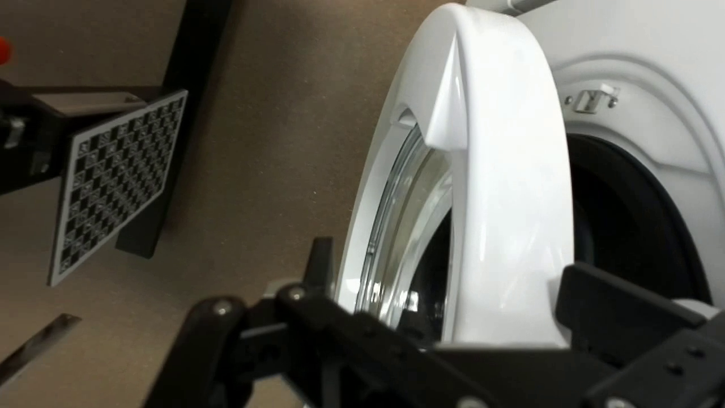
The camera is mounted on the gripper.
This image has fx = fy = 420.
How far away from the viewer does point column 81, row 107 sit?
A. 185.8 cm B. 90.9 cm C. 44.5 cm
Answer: C. 44.5 cm
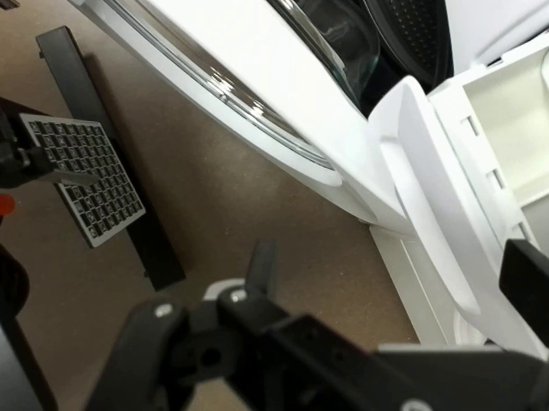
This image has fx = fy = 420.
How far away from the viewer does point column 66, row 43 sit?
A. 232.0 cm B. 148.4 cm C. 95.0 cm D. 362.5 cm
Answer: C. 95.0 cm
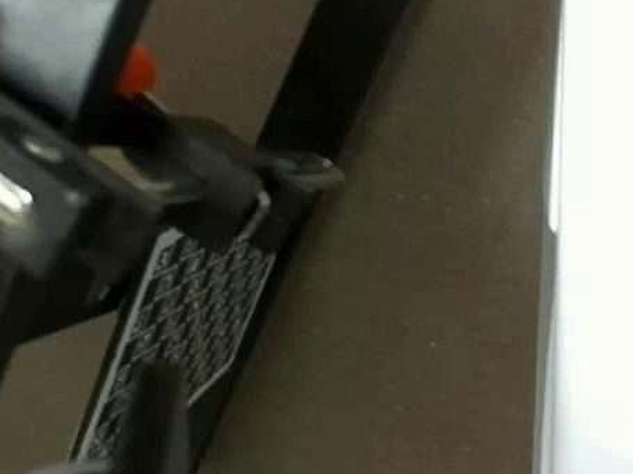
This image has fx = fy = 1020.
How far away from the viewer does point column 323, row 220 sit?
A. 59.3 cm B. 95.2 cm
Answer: B. 95.2 cm
